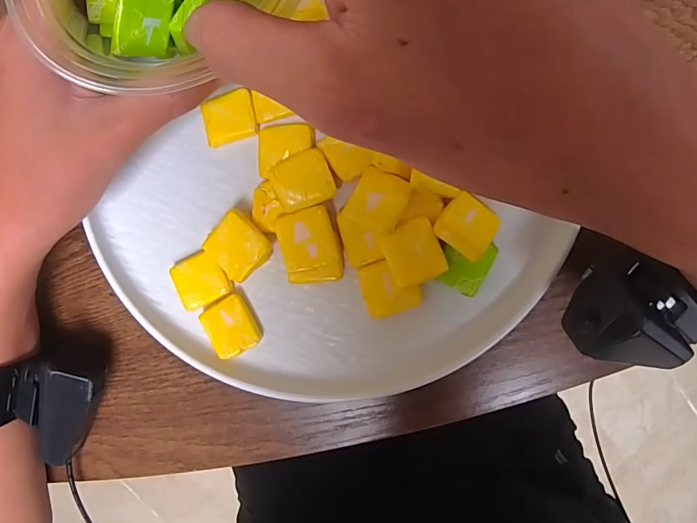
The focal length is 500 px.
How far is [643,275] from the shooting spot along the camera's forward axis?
143 millimetres

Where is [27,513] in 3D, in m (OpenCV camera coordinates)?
(-0.197, 0.153, 0.228)

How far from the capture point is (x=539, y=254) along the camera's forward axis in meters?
0.197

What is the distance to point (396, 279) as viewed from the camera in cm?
19.5

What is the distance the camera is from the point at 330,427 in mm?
230

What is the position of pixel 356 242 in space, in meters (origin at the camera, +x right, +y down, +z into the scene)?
(0.003, -0.008, 0.202)

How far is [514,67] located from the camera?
7.9cm

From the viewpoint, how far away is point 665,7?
187mm

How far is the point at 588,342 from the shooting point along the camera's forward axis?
15.3cm

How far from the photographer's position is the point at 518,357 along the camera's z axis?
0.713ft

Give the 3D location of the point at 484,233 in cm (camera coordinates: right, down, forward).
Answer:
(5.3, -1.1, 19.0)

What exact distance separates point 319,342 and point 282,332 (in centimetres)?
1.7

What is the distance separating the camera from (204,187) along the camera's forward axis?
214mm
